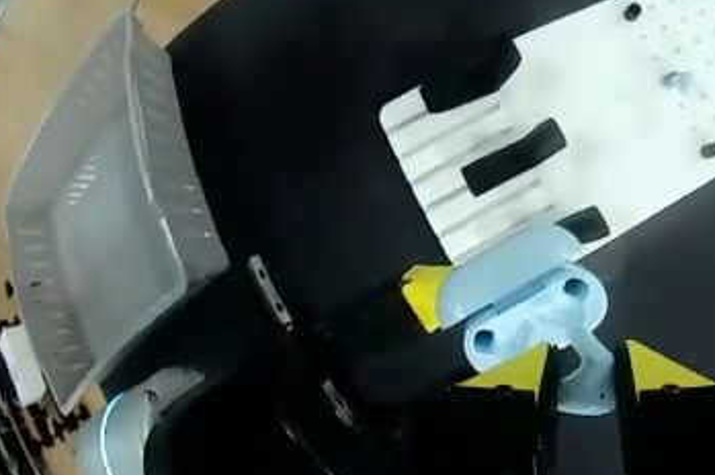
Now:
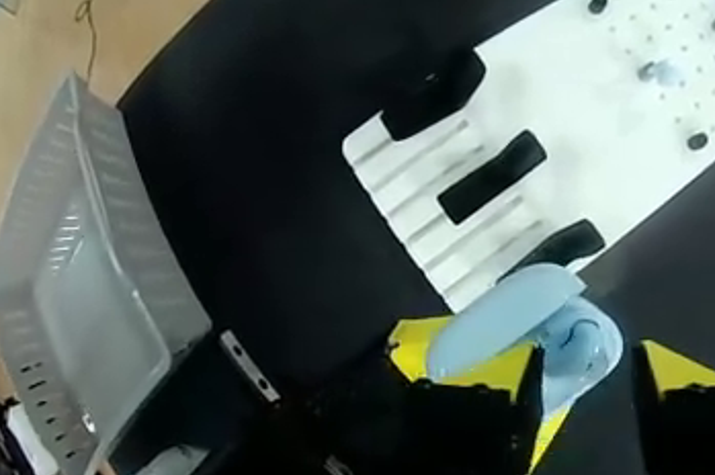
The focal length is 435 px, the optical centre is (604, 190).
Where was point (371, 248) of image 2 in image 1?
[393, 210]
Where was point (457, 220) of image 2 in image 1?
[477, 192]
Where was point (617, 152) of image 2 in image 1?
[634, 151]
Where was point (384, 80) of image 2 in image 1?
[426, 58]
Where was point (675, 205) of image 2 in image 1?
[682, 208]
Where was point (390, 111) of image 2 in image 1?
[428, 86]
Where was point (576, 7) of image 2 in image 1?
[612, 12]
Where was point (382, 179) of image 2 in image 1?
[412, 147]
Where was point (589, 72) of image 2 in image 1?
[616, 74]
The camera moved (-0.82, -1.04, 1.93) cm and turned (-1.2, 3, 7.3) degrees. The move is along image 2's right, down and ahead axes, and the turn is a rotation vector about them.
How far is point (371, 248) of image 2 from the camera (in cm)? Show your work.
In image 1: (393, 210)
Lens distortion: too large to triangulate
Depth by eye ≈ 24.5 cm
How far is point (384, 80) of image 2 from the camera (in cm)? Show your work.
In image 1: (426, 58)
Lens distortion: too large to triangulate
Depth by eye ≈ 25.3 cm
